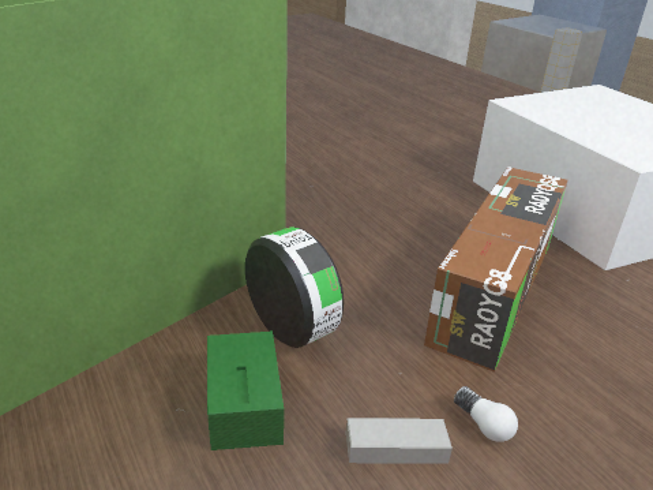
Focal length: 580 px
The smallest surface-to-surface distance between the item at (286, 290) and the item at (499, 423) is 9.0 cm.
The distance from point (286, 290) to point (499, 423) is 15.7 cm.
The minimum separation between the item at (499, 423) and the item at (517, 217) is 3.9 cm.
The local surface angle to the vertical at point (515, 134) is 0°.
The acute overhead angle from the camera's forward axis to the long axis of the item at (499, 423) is 43°.
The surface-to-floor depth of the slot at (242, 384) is 0.3 cm.
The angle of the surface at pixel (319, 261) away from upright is 55°.
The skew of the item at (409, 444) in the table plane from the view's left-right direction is 4°.
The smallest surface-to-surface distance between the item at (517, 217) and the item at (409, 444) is 7.4 cm.
